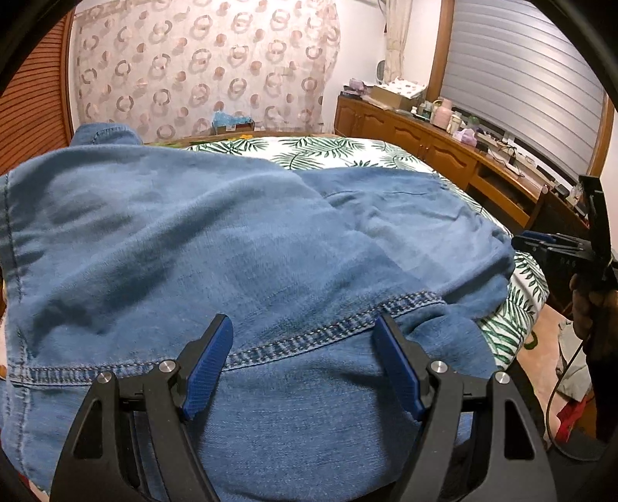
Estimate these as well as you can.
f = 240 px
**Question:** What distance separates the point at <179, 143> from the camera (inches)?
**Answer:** 41.9

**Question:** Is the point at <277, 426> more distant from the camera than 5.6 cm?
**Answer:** Yes.

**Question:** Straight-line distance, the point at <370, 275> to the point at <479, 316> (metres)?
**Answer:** 0.117

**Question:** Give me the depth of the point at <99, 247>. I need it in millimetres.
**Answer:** 102

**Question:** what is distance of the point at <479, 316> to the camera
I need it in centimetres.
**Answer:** 15.7

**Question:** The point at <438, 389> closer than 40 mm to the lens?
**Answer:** No.

